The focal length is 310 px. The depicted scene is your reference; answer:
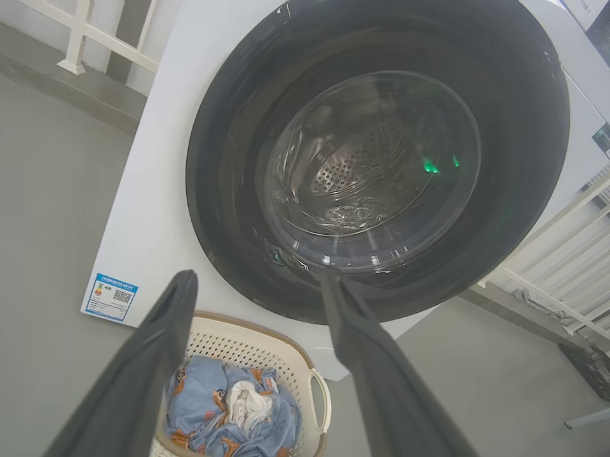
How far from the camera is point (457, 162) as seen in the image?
456 mm

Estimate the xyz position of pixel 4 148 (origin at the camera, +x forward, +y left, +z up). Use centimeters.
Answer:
(65.1, 71.6, 19.1)

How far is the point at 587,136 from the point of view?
17.66 inches

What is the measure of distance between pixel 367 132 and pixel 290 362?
0.429 m

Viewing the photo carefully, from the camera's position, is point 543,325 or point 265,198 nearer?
point 265,198

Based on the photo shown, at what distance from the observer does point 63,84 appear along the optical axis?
858 millimetres

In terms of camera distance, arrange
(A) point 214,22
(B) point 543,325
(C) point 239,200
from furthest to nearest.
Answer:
(B) point 543,325, (C) point 239,200, (A) point 214,22

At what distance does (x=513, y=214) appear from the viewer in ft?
1.491

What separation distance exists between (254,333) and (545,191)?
1.595 ft

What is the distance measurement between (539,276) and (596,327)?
671 mm

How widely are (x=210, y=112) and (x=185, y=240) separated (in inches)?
7.78

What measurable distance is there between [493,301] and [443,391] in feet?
2.988

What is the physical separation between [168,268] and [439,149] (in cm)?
42.8

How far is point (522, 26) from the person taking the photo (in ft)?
1.076

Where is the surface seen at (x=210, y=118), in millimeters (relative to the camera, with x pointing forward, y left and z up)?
(323, 101, 118)

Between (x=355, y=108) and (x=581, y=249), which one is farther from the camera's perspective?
(x=581, y=249)

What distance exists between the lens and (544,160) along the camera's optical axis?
408mm

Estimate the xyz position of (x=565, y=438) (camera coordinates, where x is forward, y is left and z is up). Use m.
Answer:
(1.214, -0.947, -0.766)

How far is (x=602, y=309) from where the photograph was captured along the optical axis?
1963 mm

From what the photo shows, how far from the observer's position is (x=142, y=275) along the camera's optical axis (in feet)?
1.524

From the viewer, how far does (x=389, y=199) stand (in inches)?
20.37

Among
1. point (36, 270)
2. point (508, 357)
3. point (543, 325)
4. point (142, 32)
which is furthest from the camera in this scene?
point (543, 325)

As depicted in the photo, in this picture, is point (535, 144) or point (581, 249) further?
point (581, 249)
